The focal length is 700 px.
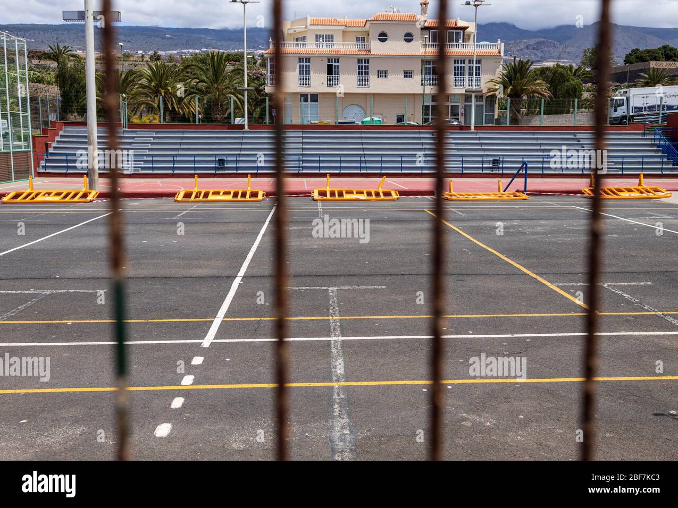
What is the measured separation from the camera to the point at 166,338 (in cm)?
901

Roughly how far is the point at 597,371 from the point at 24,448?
223 inches

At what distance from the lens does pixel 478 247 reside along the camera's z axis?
1626cm

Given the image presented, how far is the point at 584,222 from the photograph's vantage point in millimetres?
21137

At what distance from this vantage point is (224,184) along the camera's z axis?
34.5 metres

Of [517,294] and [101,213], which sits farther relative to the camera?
[101,213]

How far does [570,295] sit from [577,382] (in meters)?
4.42

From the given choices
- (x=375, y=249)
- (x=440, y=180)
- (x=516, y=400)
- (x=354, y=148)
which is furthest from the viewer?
(x=354, y=148)

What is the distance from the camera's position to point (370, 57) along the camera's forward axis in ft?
219

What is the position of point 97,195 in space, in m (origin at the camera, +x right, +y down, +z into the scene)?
(-9.83, -2.39, 28.51)

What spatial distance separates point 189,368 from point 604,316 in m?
5.96

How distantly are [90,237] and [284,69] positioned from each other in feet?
57.8

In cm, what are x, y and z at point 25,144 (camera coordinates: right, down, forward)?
(-1648, -578, 3686)

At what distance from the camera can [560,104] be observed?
155ft

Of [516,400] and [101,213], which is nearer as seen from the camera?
[516,400]

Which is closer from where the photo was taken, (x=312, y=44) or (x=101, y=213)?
(x=101, y=213)

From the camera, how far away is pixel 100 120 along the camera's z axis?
49295mm

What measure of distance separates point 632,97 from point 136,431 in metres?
55.8

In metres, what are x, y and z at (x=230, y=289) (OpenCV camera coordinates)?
(-1.85, 0.60, 11.97)

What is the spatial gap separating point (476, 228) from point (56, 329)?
1287cm

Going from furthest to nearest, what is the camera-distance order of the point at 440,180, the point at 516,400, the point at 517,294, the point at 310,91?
the point at 310,91 → the point at 517,294 → the point at 516,400 → the point at 440,180

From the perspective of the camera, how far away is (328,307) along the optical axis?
10.7 m

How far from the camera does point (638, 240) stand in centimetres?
1729
